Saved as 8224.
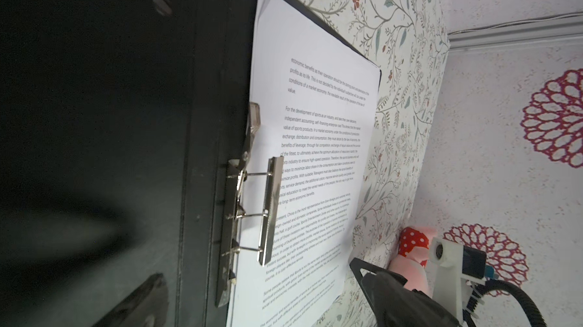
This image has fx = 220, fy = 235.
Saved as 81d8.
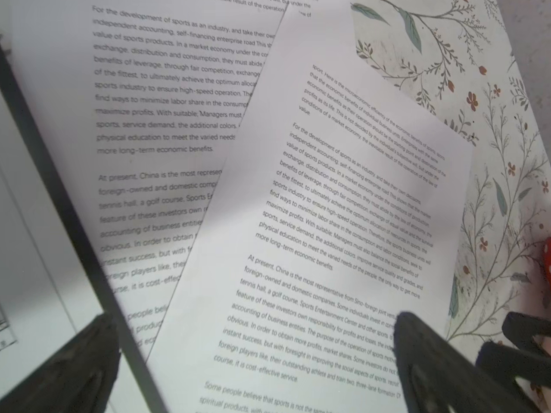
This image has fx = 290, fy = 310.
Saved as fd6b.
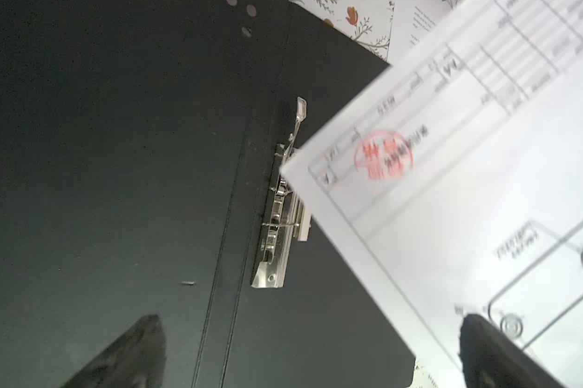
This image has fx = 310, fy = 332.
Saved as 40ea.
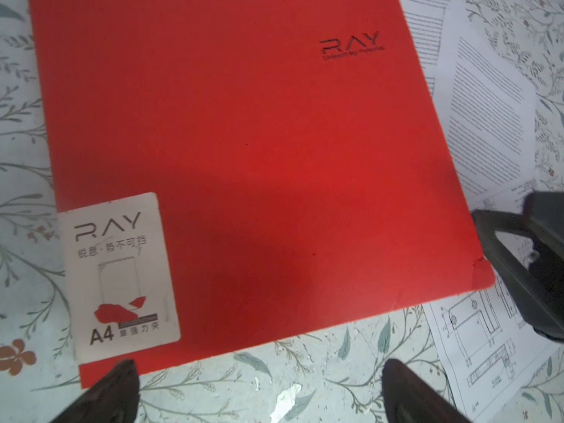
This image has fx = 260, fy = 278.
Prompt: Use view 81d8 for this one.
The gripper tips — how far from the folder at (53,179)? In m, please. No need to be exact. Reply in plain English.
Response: Estimated at 0.11m.

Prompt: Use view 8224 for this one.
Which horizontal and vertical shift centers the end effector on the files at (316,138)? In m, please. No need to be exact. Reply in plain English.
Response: Jog 0.04m to the right and 0.02m up.

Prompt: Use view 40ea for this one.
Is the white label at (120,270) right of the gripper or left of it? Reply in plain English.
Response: The answer is left.

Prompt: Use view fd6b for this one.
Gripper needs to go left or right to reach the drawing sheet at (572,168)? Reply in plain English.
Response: From what I can see, right.

